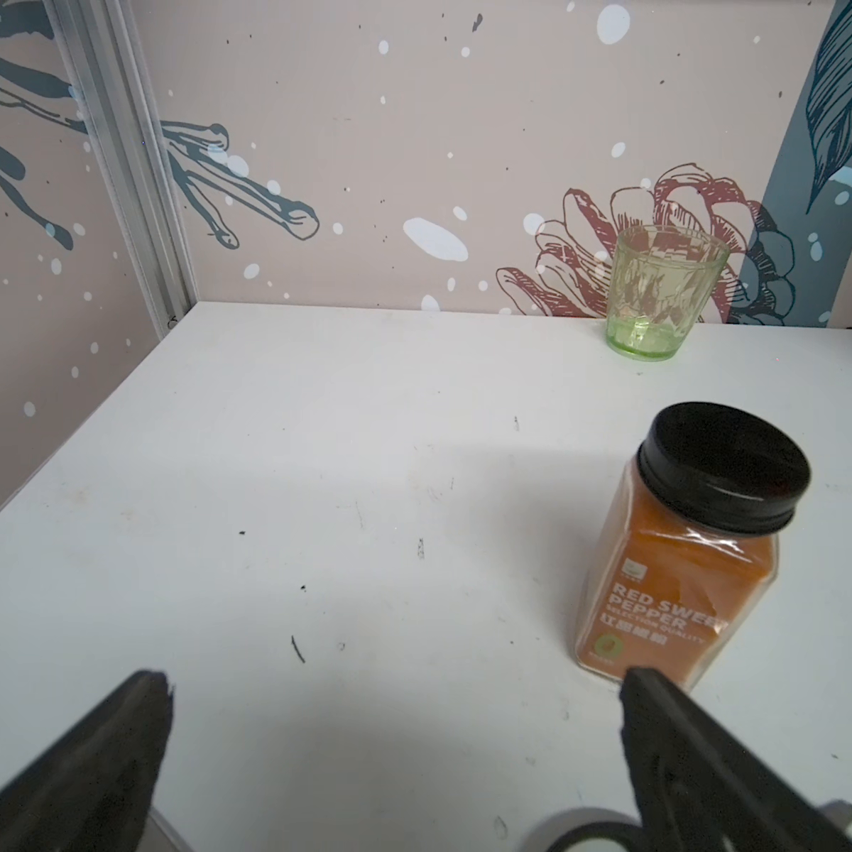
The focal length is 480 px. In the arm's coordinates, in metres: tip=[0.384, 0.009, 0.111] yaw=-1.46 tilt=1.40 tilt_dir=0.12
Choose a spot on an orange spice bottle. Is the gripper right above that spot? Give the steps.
Orange spice bottle: pixel (718, 474)
Going straight down, the gripper lands at: (401, 851)
Gap right in the image ≈ 0.091 m
Gap up in the image ≈ 0.053 m
Image right, in the arm's axes = (cos(yaw), sin(yaw)) = (cos(-1.46), sin(-1.46)) = (0.111, -0.994)
Image up, in the arm's axes = (-sin(yaw), cos(yaw)) = (0.994, 0.111)
Move = gap right × image right + gap up × image up = 0.091 × (0.111, -0.994) + 0.053 × (0.994, 0.111) = (0.063, -0.085) m
New position = tip + move = (0.384, 0.009) + (0.063, -0.085) = (0.447, -0.076) m
Distance to move = √(0.063² + (-0.085)²) = 0.106 m
Lined up (within 0.02 m)? 0.106 ≥ 0.02, so no
